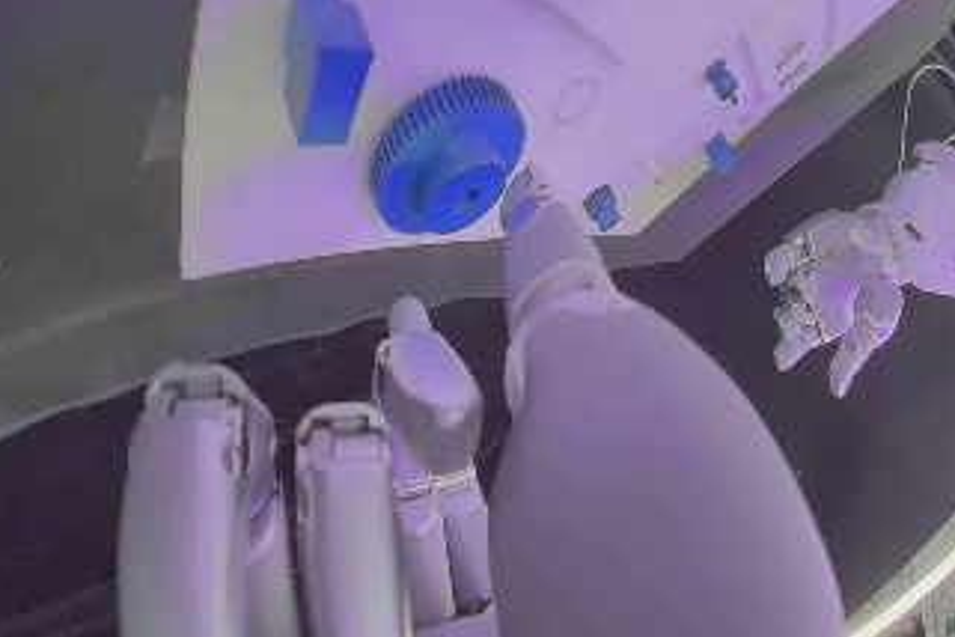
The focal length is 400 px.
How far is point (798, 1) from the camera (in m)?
0.147
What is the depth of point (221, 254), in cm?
11.6
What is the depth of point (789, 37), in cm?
17.4
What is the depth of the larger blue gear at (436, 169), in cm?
13.0
